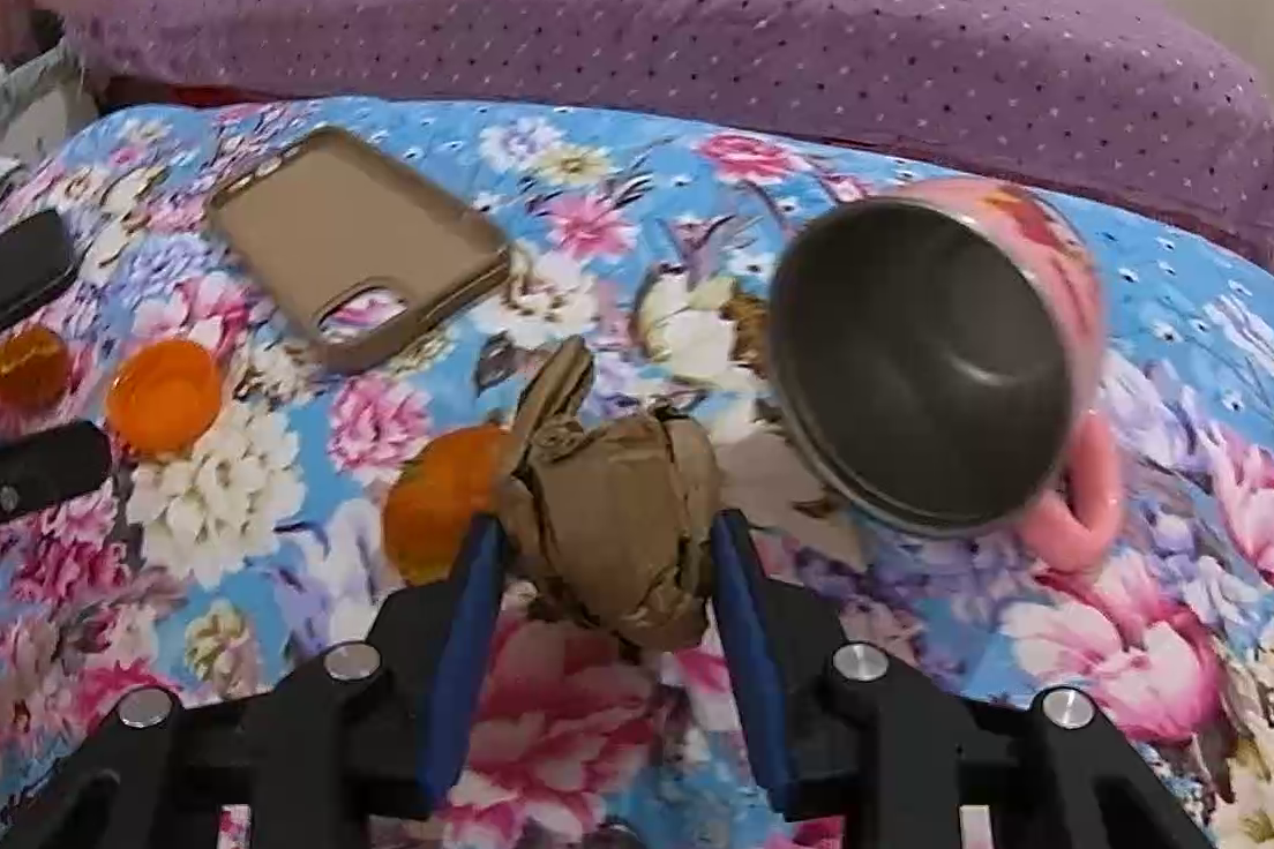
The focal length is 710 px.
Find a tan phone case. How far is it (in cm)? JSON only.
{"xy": [359, 245], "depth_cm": 24.7}
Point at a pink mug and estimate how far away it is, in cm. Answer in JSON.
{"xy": [942, 372], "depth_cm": 16.5}
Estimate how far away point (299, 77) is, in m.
0.956
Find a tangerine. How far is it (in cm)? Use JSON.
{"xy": [446, 504], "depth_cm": 14.5}
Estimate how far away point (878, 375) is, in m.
0.165
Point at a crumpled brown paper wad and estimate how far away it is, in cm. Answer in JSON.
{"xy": [613, 510], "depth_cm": 10.8}
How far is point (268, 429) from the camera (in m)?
0.191
